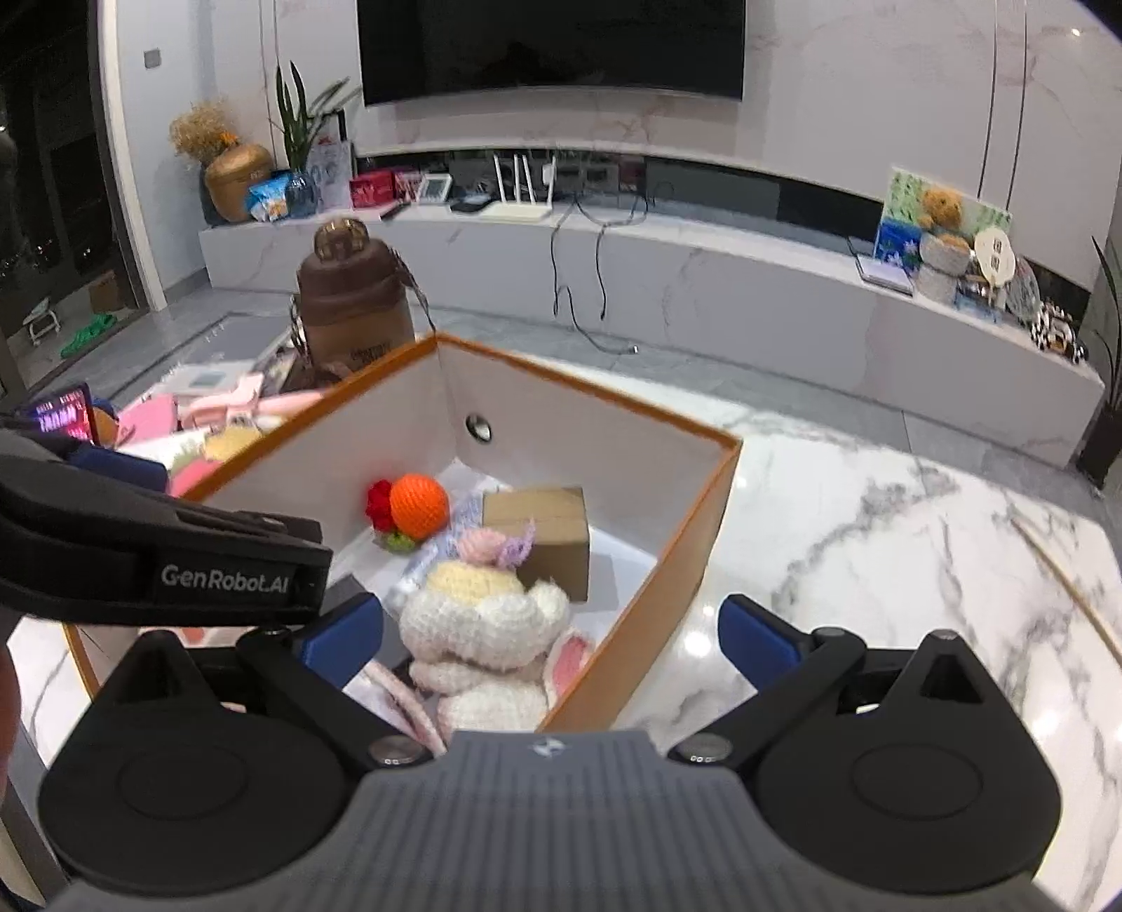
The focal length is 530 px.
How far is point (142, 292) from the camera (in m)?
1.84
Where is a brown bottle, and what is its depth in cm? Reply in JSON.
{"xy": [352, 309], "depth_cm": 43.0}
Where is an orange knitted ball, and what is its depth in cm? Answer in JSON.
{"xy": [418, 501], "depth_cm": 32.6}
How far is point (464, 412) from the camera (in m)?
0.37
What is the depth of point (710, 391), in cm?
124.4
